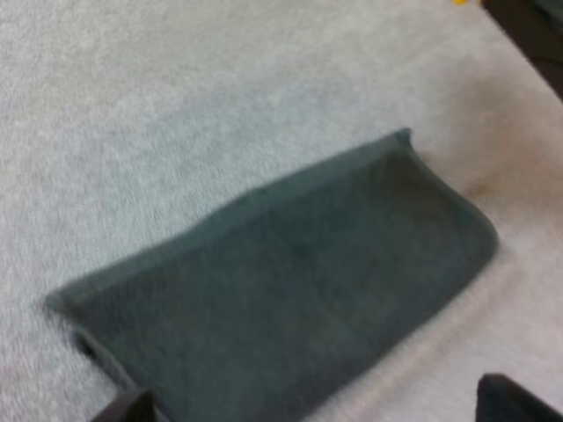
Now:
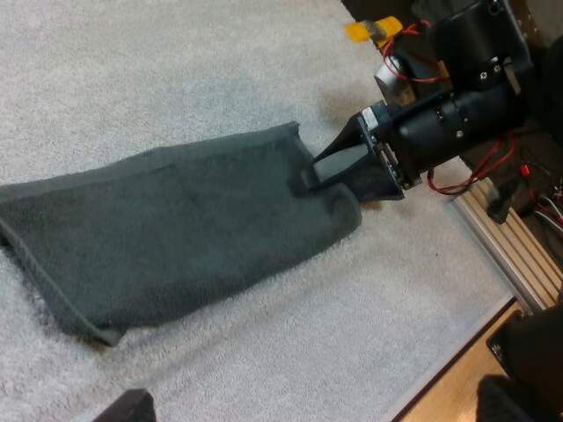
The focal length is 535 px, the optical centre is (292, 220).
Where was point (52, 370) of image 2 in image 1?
out of view
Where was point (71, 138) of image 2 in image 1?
[150, 192]
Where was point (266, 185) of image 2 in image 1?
[382, 217]
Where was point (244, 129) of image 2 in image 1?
[346, 145]
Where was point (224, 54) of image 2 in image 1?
[312, 47]
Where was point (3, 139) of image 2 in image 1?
[70, 208]
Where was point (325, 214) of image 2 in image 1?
[453, 243]
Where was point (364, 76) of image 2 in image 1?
[474, 46]
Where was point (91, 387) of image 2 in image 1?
out of view
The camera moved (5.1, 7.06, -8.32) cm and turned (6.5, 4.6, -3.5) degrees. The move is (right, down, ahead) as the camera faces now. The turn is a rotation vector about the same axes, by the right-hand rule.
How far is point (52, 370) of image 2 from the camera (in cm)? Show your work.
Same point in image 1: out of view, so can't triangulate
Depth ≈ 31.2 cm
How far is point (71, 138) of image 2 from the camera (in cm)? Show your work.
Same point in image 1: (150, 192)
Lens distortion: small
Corrected for the turn = (150, 192) rotated by (-6.5, -4.6, 3.5) degrees = (103, 243)
Shift in y = 243 − 138 = 105 px
Pixels from centre = 243 − 220 = 23 px
Depth = (focal length × move down − pixels from centre × move ahead) / shift = (535 × 7.06 − 23 × (-8.32)) / 105 = (3777.1 − (-191.36)) / 105 = 3968.46 / 105 = 37.8 cm
